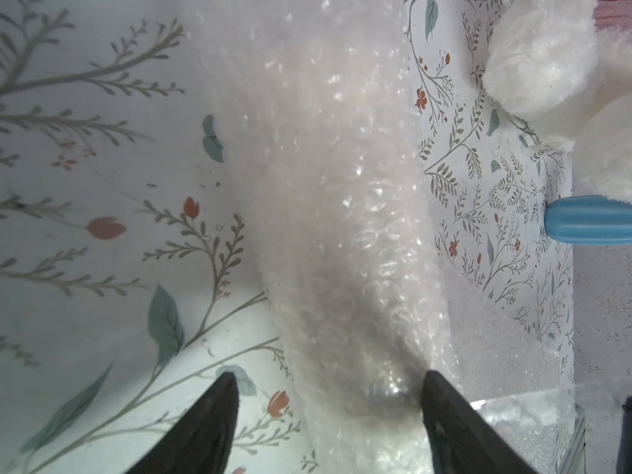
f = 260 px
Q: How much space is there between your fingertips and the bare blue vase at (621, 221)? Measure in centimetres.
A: 39.6 centimetres.
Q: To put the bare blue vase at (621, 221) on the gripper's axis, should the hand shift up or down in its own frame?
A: Down.
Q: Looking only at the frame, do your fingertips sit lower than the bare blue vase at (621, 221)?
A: Yes.
